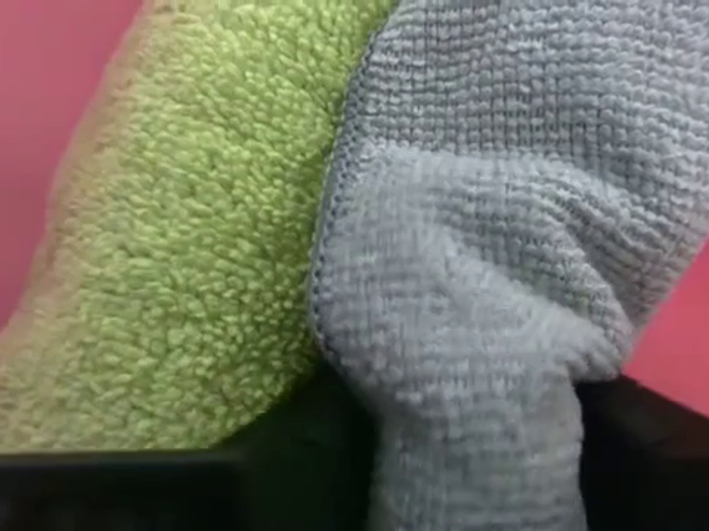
**Suppose a fan blew on the fluffy green towel located at (183, 252) from the side that faces the centre of the picture. Which way would it get pushed, right or left? Return JSON.**
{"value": "left"}

**Starting from the centre of the picture, which direction leads away from the knitted grey towel located at (541, 252), left or right? Return JSON.**
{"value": "left"}

**Want the knitted grey towel located at (541, 252) closer to the image centre? Push it from which side, left or right? Return JSON.**
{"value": "right"}

